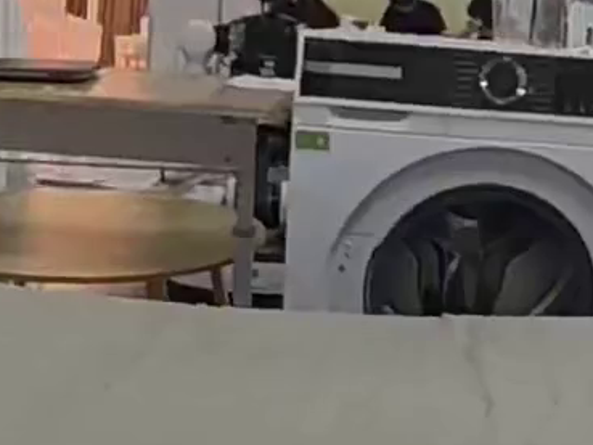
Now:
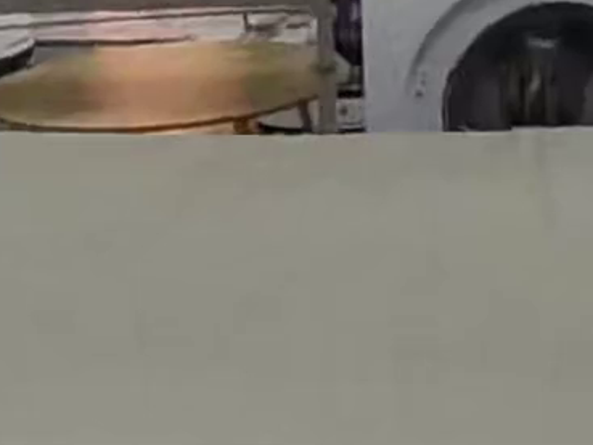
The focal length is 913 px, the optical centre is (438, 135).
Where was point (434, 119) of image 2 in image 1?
[355, 295]
